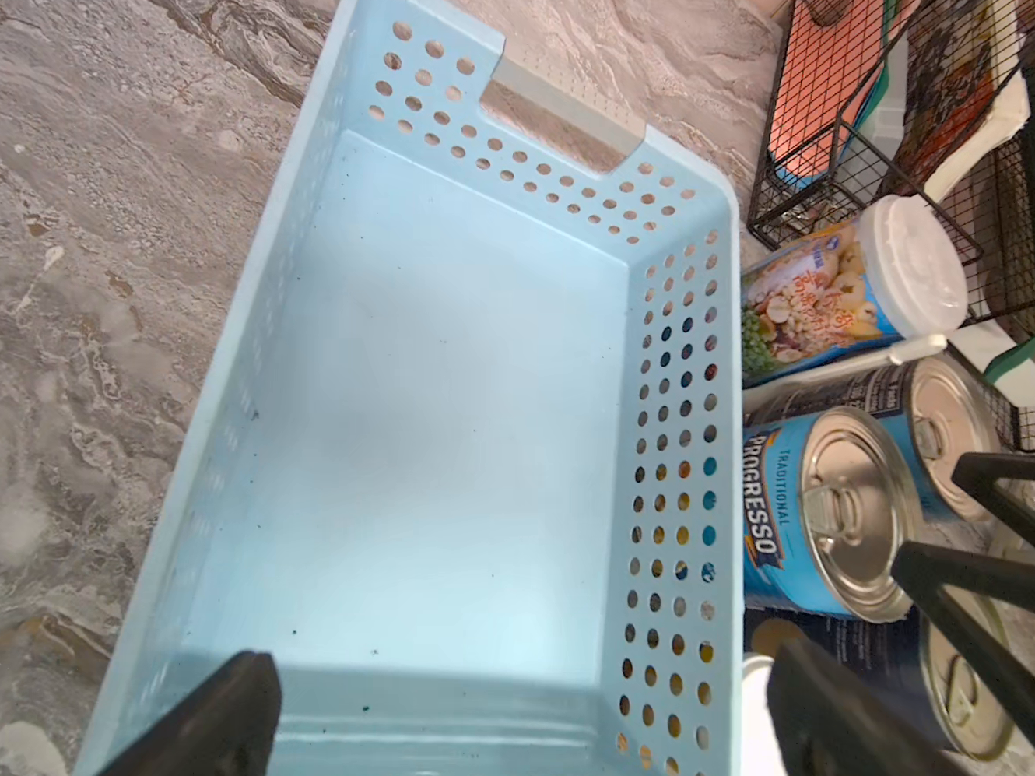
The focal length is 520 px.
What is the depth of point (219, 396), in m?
0.144
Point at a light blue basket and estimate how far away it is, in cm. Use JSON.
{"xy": [452, 514], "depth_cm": 24.9}
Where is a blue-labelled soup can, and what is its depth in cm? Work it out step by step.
Pixel: (826, 475)
Edges: (745, 515), (920, 515)
Apparent size = 920 - 745 = 175 px
Actual size ~ 8.1 cm
Distance = focal length * actual size / apparent size = 520 * 8.1 / 175 = 24.1 cm
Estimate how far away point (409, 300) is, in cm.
26.4
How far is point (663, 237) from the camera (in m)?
0.309
